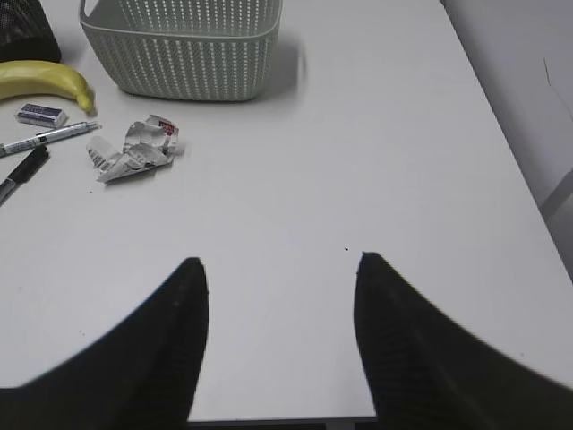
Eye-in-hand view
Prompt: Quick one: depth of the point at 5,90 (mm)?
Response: I'd estimate 483 millimeters.

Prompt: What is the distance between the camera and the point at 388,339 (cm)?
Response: 9.3 centimeters, roughly.

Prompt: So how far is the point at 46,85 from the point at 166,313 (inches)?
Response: Around 19.4 inches, point to point.

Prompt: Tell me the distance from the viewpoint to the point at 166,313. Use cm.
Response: Looks like 8.8 centimeters.

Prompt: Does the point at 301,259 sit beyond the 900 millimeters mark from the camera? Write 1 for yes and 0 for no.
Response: 0

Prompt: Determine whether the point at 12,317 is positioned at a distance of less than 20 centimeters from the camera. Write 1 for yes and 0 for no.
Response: 0

